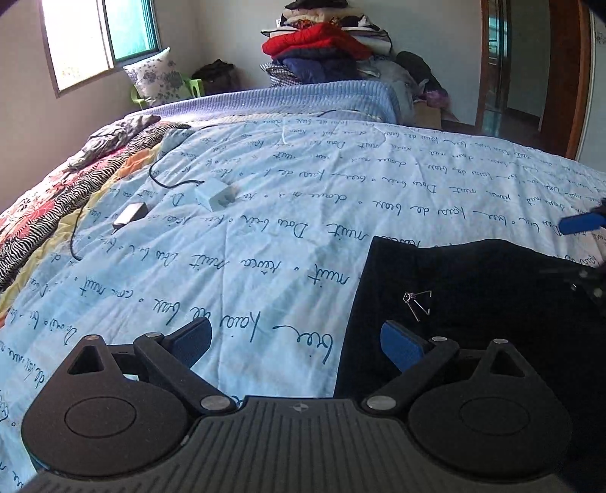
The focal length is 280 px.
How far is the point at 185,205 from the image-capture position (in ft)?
1.222

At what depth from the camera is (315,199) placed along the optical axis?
34.3cm

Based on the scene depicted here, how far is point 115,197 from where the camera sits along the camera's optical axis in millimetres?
465

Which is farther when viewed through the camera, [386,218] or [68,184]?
[68,184]

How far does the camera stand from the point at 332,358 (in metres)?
0.191

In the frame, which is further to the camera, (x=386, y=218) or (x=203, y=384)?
(x=386, y=218)

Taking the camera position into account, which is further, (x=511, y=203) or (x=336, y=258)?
(x=511, y=203)

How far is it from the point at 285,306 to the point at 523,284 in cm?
21.5

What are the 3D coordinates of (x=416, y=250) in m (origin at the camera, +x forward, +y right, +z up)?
(0.248, 0.108, 0.003)

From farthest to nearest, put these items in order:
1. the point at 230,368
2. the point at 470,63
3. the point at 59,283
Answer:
the point at 470,63, the point at 59,283, the point at 230,368

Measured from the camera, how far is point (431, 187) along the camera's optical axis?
0.350 m

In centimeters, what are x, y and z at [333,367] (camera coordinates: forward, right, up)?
(18.6, 2.3, -8.0)

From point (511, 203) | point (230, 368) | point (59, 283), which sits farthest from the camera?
point (511, 203)

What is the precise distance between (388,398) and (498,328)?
0.175m

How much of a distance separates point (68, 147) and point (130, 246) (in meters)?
1.756

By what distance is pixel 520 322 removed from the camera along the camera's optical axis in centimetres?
17.1

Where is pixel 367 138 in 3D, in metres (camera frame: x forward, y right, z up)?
(0.494, 0.128, 0.217)

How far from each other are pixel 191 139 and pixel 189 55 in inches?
89.49

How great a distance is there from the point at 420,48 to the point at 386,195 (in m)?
2.164

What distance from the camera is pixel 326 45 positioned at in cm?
132.7

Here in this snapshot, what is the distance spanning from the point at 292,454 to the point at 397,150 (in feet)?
1.592

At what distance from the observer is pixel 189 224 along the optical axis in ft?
1.084

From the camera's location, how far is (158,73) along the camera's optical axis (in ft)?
5.168
